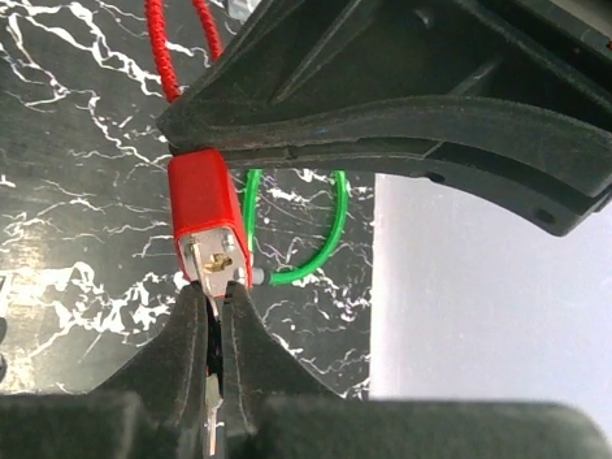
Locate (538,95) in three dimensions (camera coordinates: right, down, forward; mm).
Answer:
(53, -31, 139)

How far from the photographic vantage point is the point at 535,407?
3.6 cm

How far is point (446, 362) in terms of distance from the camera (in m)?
0.81

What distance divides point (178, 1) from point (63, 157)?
8.19 inches

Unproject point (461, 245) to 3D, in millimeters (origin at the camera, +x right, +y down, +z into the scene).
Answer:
(208, 21, 809)

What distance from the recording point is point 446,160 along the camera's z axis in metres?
0.17

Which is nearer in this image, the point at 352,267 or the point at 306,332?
the point at 306,332

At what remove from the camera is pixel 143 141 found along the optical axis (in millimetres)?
497

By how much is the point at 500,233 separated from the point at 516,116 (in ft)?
2.23

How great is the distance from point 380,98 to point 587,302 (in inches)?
25.76

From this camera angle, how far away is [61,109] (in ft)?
1.40

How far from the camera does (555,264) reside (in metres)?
0.74

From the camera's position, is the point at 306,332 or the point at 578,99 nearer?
the point at 578,99

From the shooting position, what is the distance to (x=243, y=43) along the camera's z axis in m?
0.17

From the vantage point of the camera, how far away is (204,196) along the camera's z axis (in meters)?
0.15

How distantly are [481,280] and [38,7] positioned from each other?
627 mm

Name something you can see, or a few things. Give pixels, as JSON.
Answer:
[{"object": "silver key", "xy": [211, 403]}]

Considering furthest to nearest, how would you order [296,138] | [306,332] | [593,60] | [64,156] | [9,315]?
[306,332]
[64,156]
[9,315]
[296,138]
[593,60]
